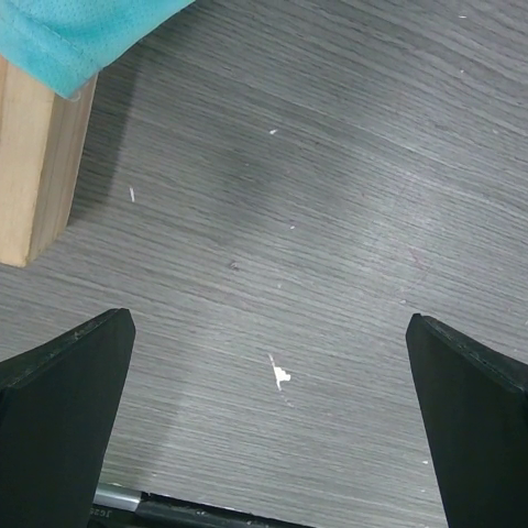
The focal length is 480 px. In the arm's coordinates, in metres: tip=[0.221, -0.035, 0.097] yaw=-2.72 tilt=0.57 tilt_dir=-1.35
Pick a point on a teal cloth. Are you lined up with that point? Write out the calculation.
Teal cloth: at (63, 37)
Spot straight below the gripper: (246, 250)
Gap right in the picture ≈ -0.057 m
Gap up in the picture ≈ 0.085 m
Picture right, in the arm's axes = (cos(yaw), sin(yaw)) = (cos(-2.72), sin(-2.72)) = (-0.912, -0.409)
Picture up, in the arm's axes = (-sin(yaw), cos(yaw)) = (0.409, -0.912)
Move = gap right × picture right + gap up × picture up = -0.057 × (-0.912, -0.409) + 0.085 × (0.409, -0.912) = (0.087, -0.054) m
New position = tip + move = (0.221, -0.035) + (0.087, -0.054) = (0.308, -0.089) m
Length of the move = √(0.087² + (-0.054)²) = 0.102 m
Lined up (within 0.02 m)? 0.102 ≥ 0.02, so no
